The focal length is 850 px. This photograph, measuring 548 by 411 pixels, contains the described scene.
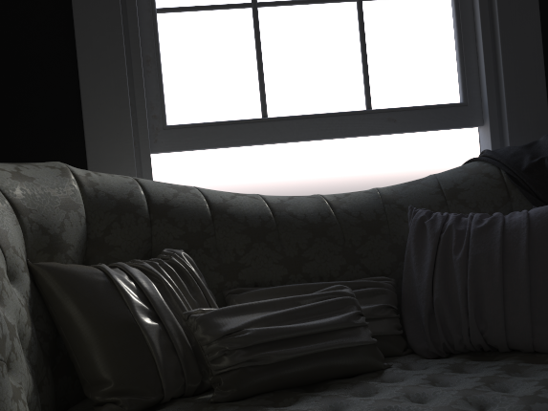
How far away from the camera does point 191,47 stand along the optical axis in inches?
131

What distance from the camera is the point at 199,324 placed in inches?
85.6

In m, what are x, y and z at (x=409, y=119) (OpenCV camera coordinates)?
(0.54, -0.34, 3.46)

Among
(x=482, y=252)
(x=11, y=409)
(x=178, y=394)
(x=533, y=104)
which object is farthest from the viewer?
(x=533, y=104)

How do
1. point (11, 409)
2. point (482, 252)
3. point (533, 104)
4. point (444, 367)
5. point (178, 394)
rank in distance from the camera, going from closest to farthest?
point (11, 409)
point (178, 394)
point (444, 367)
point (482, 252)
point (533, 104)

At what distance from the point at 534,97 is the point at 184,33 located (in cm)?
142

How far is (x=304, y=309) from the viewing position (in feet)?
7.49

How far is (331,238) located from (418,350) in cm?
46

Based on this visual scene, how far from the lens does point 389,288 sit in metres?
2.62

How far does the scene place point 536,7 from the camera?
3.48 meters

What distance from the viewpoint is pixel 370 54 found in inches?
136

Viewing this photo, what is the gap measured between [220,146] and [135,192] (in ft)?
2.39

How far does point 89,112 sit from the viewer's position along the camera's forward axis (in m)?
3.14

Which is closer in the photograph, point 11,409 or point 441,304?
point 11,409

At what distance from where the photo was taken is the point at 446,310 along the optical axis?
2477mm

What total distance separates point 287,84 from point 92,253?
4.05 ft

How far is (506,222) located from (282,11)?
1352mm

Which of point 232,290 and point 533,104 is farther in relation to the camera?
point 533,104

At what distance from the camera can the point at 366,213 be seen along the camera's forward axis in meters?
2.82

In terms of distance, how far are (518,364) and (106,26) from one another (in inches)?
74.7

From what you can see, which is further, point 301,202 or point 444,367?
point 301,202

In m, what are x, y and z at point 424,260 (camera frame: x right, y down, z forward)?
(0.45, 0.17, 2.59)

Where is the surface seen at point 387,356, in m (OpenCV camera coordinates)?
(0.34, 0.45, 2.52)
